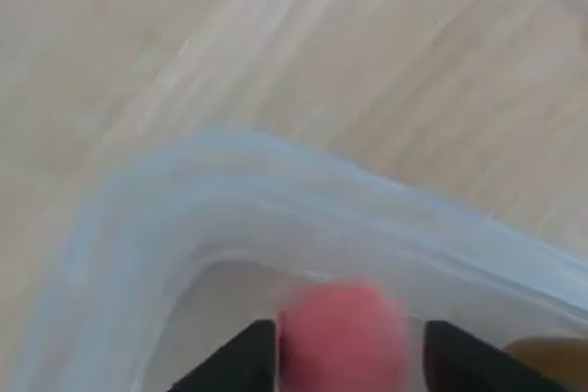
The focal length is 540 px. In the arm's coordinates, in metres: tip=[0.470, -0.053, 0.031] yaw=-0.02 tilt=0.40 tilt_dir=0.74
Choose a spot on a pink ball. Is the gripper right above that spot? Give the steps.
Pink ball: pixel (341, 323)
Spot straight below the gripper: (356, 350)
Offset right in the picture ≈ -0.004 m
Offset up in the picture ≈ 0.006 m
Picture right, in the arm's axes = (cos(yaw), sin(yaw)) = (cos(-0.02), sin(-0.02)) = (1.000, -0.020)
Picture up, in the arm's axes = (-sin(yaw), cos(yaw)) = (0.020, 1.000)
Move = offset right × picture right + offset up × picture up = -0.004 × (1.000, -0.020) + 0.006 × (0.020, 1.000) = (-0.004, 0.006) m
Goal = tip + move = (0.470, -0.053) + (-0.004, 0.006) = (0.466, -0.047) m
Length of the move = √((-0.004)² + 0.006²) = 0.007 m
Lined up (within 0.02 m)? 0.007 < 0.02, so yes
